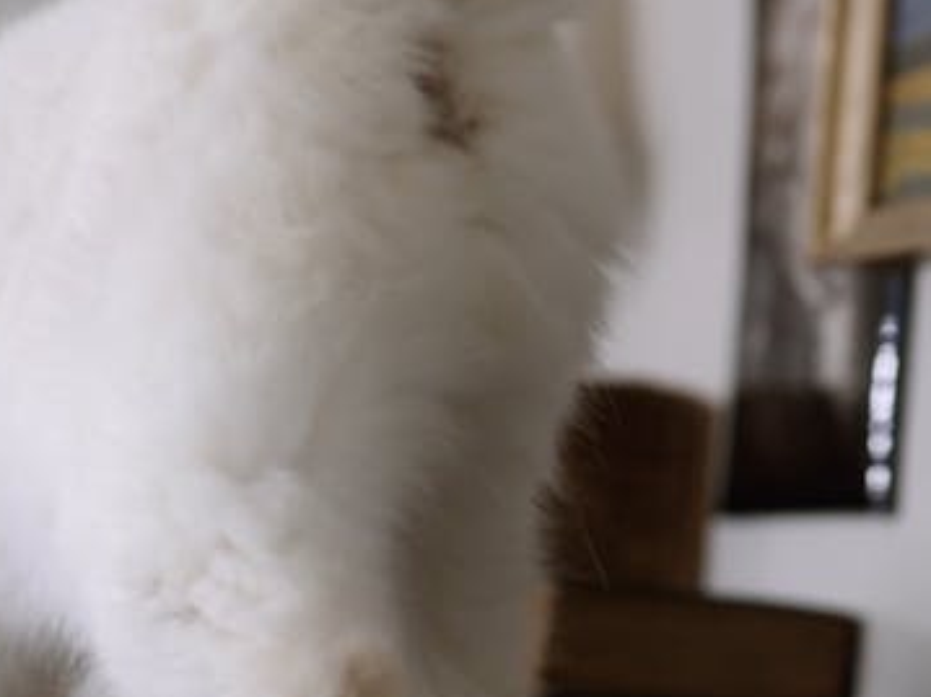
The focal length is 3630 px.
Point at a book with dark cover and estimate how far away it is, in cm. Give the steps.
Pixel: (693, 651)
Edge pixels: (540, 641), (854, 662)
Apparent size = sqrt((854 - 540)^2 + (662 - 641)^2) = 315 px
True size: about 16.6 cm
Distance from the camera = focal length * true size / apparent size = 3630 * 16.6 / 315 = 191.3 cm
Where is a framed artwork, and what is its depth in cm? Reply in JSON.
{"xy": [787, 286], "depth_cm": 207.3}
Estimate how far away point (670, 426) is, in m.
2.015
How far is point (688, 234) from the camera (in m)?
2.246
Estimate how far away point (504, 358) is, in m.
1.429
